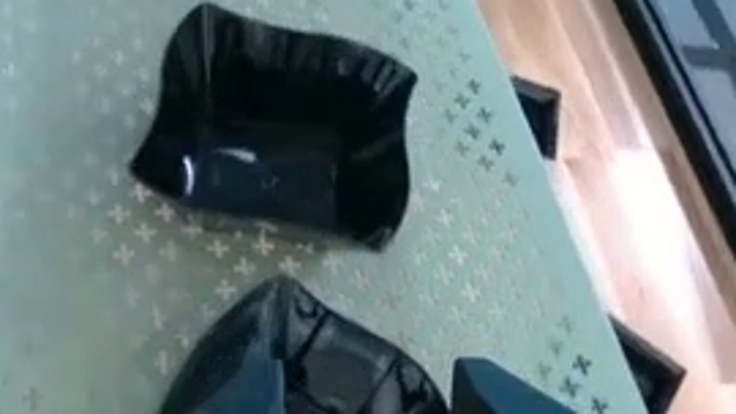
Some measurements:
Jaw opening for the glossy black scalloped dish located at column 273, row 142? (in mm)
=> roughly 84 mm
